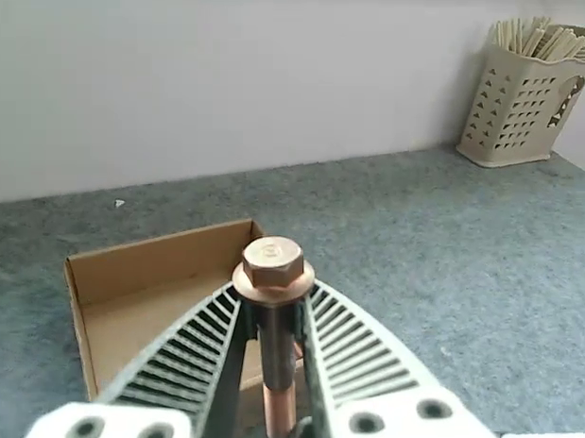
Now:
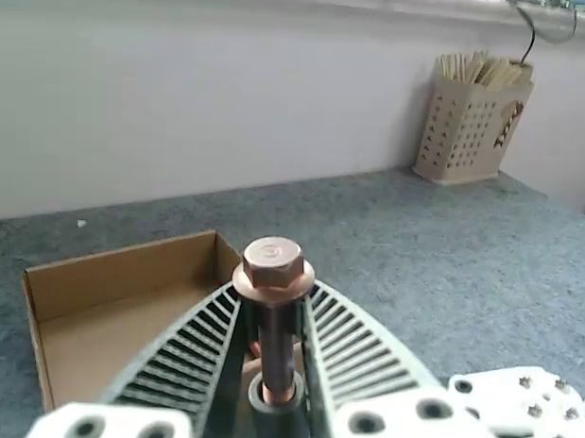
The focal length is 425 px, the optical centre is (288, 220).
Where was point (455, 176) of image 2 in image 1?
[503, 157]
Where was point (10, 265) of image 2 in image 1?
[54, 246]
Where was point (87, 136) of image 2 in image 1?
[125, 115]
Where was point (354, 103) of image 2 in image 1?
[400, 79]
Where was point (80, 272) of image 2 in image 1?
[120, 260]
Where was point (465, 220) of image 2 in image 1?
[512, 208]
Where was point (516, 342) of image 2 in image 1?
[561, 347]
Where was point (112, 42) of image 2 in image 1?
[151, 18]
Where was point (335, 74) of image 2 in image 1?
[381, 48]
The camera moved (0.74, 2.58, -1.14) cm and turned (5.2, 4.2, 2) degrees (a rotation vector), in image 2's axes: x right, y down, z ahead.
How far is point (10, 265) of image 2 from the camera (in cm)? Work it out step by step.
In image 1: (54, 246)
Lens distortion: small
With the camera's turn undone = (54, 246) rotated by (-5.2, -4.2, -2) degrees = (11, 296)
Shift in y = 296 - 265 = 31 px
Pixels from centre = 296 - 220 = 76 px
Depth = (focal length × move down - pixels from centre × move ahead) / shift = (425 × 2.58 - 76 × (-1.14)) / 31 = (1096.5 - (-86.64)) / 31 = 1183.14 / 31 = 38.2 cm
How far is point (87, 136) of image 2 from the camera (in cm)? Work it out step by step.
In image 1: (125, 115)
Lens distortion: small
With the camera's turn undone = (125, 115) rotated by (-5.2, -4.2, -2) degrees = (88, 159)
Shift in y = 159 - 136 = 23 px
Pixels from centre = 159 - 220 = -61 px
Depth = (focal length × move down - pixels from centre × move ahead) / shift = (425 × 2.58 - (-61) × (-1.14)) / 23 = (1096.5 - 69.54) / 23 = 1026.96 / 23 = 44.7 cm
